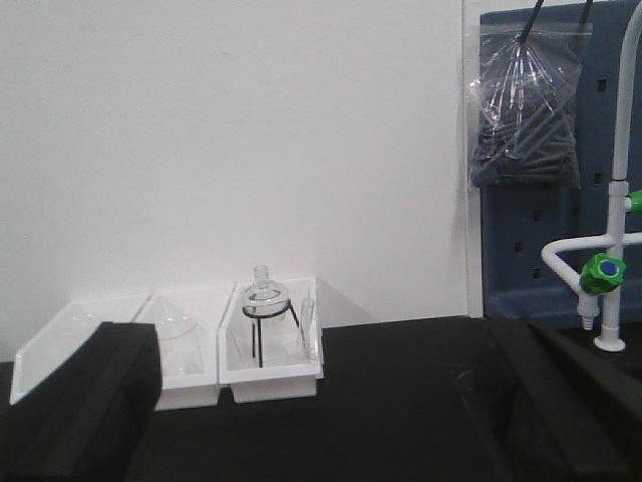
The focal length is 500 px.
What's the z-distance of point (361,63) from the camera? -> About 83.8 centimetres.
Could you estimate how far point (397,177) is from the camera? -> About 89.2 centimetres.
Determine the distance from point (40,35) to point (397,177). -> About 64.2 centimetres.
What is the distance between the camera and point (375,180)? -> About 89.3 centimetres.
What's the distance to point (482,94) from the camera position? -> About 82.1 centimetres.
